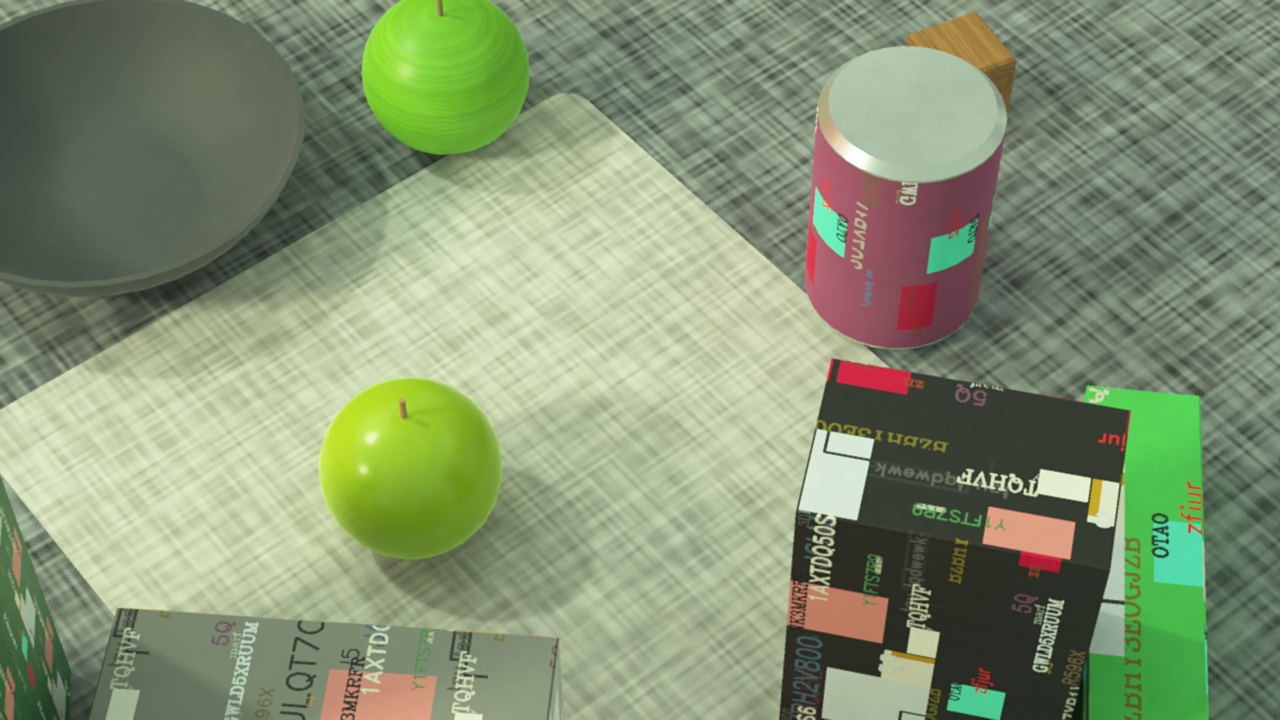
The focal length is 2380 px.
From where this photo was taken, how far away is the can at (902, 195)? (Unit: m) Return JSON. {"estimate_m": 0.918}
For this photo, is the box at (948, 549) or the bowl at (136, 142) closer to the camera? Return JSON. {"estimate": "box"}
At what distance from the camera does the point at (30, 102) appear? (Unit: m) Return JSON. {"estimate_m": 1.065}
